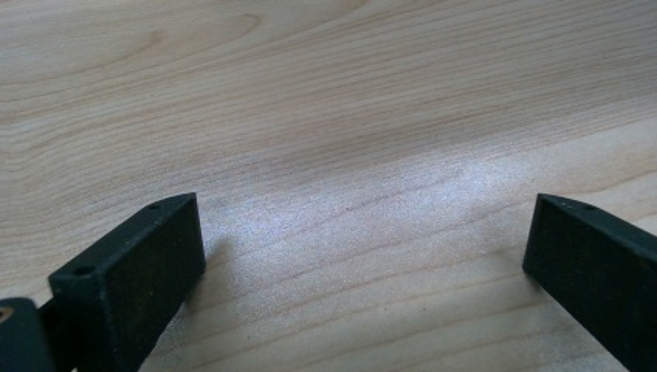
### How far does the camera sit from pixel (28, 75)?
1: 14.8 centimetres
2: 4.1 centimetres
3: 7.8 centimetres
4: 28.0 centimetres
1

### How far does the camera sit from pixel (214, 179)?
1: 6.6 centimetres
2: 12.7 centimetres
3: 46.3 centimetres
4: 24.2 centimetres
2

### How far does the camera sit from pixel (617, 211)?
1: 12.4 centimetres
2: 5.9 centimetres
1

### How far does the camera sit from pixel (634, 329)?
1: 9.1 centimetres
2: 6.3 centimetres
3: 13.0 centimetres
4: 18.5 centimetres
2

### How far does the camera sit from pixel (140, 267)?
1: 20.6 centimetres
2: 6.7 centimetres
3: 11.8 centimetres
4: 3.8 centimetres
2

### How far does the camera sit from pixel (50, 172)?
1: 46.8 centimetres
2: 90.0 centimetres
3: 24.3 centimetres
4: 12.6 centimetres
4

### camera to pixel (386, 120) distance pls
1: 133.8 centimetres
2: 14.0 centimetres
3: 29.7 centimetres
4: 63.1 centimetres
2

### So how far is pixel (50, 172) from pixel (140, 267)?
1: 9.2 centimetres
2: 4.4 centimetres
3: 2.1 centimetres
1

